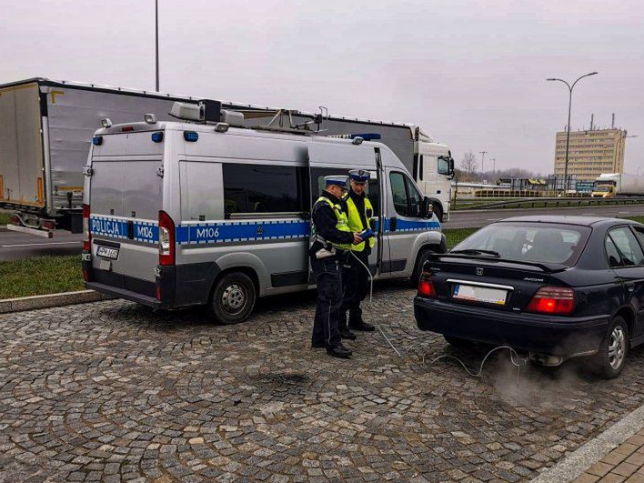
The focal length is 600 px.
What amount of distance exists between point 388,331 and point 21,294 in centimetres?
489

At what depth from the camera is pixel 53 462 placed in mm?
3673

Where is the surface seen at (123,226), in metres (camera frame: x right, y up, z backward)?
(-2.35, 0.18, -7.12)

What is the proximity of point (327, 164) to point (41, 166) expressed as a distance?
7.10 m

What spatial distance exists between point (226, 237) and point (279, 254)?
877mm

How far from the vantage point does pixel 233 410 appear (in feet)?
14.8

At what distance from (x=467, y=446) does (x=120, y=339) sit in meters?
3.94

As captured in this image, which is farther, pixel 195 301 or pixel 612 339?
pixel 195 301

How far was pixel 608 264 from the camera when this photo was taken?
554 centimetres

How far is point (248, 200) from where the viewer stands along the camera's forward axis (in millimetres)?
7261

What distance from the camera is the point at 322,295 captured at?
6.22 metres

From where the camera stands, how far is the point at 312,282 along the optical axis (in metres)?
8.05

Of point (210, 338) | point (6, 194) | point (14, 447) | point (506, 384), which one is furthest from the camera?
point (6, 194)

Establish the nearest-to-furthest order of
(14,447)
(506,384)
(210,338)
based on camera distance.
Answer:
(14,447), (506,384), (210,338)

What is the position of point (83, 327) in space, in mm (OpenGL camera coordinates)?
(-2738, -980, -6911)

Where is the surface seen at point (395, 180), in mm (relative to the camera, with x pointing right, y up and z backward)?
(1103, 918, -9118)

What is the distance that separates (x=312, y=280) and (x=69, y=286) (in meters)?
3.57

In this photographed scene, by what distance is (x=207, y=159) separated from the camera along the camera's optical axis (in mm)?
6835

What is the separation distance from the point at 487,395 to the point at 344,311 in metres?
2.20

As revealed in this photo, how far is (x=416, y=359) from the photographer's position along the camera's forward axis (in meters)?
5.96

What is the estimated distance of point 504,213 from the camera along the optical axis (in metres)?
34.6

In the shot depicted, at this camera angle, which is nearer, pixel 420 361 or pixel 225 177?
pixel 420 361

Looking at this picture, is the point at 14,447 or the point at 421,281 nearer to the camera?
the point at 14,447
